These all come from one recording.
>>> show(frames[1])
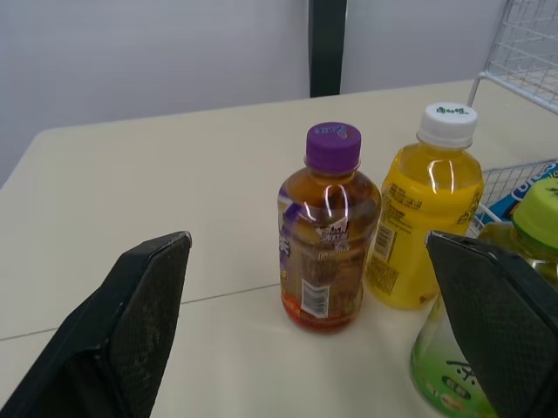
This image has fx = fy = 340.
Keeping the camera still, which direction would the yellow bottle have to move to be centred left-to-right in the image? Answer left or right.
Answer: Left.
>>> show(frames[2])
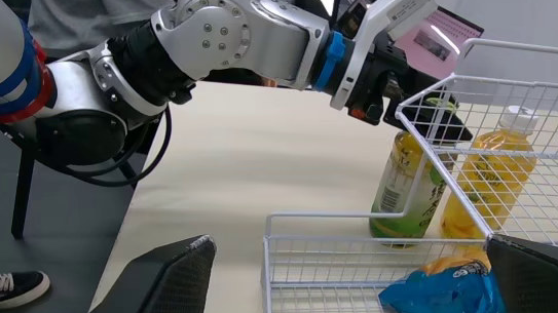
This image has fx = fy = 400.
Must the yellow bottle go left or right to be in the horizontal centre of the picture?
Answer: Left.
